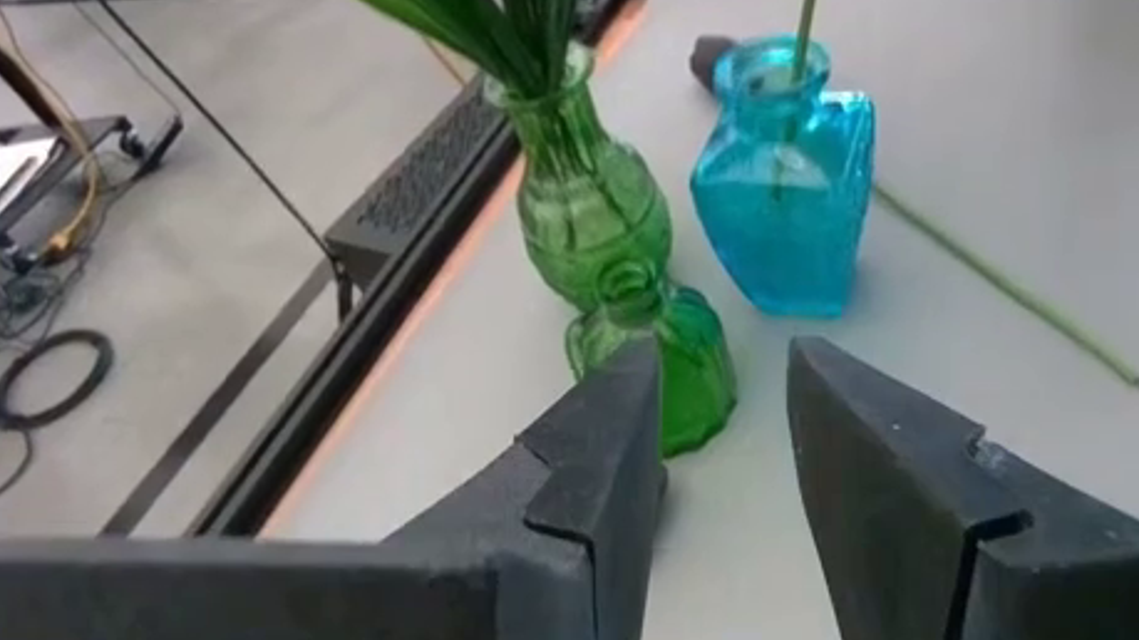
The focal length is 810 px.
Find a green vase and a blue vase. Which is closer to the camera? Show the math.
Green vase: at (589, 199), depth ≈ 37.0 cm
Blue vase: at (782, 174), depth ≈ 32.8 cm
Compare the depths: 32.8 < 37.0
Answer: blue vase
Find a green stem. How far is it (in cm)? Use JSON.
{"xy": [899, 207], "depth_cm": 42.8}
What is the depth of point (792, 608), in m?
0.295
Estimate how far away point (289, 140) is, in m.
2.598
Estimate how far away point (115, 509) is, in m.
1.664
